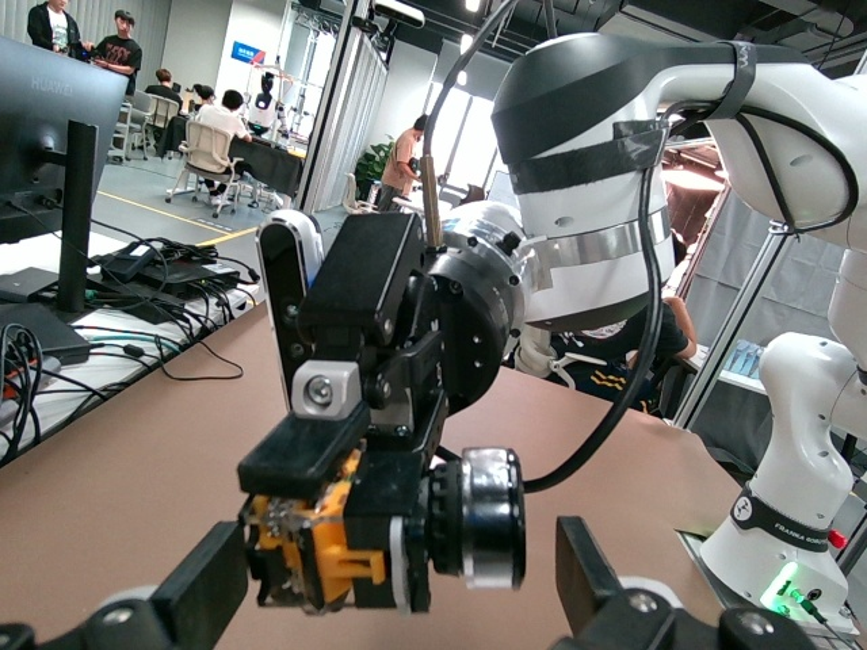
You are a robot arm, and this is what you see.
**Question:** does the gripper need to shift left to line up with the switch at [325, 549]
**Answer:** Yes

